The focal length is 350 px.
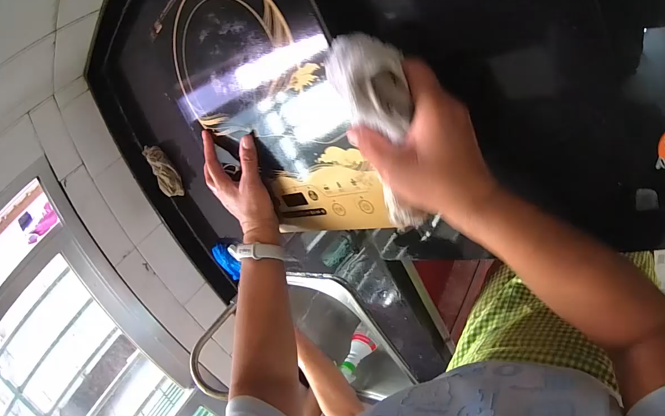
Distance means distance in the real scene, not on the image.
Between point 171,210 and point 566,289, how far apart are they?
0.854 meters

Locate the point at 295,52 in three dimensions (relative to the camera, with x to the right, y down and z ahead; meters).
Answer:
(-0.038, -0.137, 0.286)

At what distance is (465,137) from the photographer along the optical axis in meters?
0.215

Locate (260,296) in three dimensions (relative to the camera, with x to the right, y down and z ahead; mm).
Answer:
(-87, 103, 393)

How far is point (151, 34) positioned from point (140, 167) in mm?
449

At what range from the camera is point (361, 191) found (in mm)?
339

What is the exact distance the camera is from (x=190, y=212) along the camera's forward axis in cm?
82.3

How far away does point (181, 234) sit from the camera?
835 mm

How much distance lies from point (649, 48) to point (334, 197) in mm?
571

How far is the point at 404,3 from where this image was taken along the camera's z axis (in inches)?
32.92

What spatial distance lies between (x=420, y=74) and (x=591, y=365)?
343 millimetres

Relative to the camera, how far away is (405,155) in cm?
22.7

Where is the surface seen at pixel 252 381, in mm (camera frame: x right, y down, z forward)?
(-94, 185, 337)

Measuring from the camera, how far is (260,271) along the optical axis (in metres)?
0.402

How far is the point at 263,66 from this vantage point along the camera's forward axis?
31.6 centimetres

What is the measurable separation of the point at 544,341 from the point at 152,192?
0.862 meters

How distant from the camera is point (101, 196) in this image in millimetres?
688
